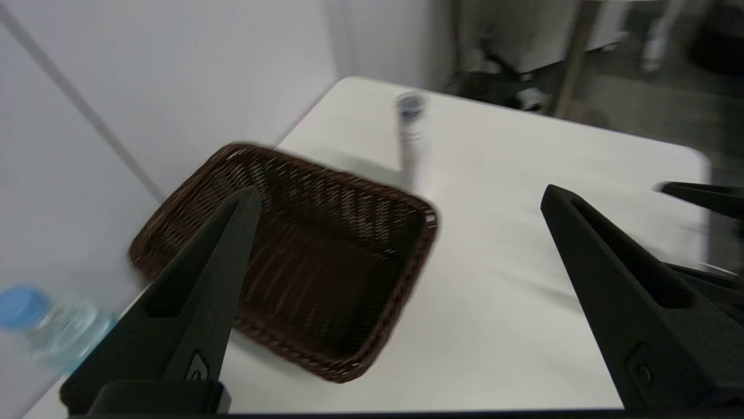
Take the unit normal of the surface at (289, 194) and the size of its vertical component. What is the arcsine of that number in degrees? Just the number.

12

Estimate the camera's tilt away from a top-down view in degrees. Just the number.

40

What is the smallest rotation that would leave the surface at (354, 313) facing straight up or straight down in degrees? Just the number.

1

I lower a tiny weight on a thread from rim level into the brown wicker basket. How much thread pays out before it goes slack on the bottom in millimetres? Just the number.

97

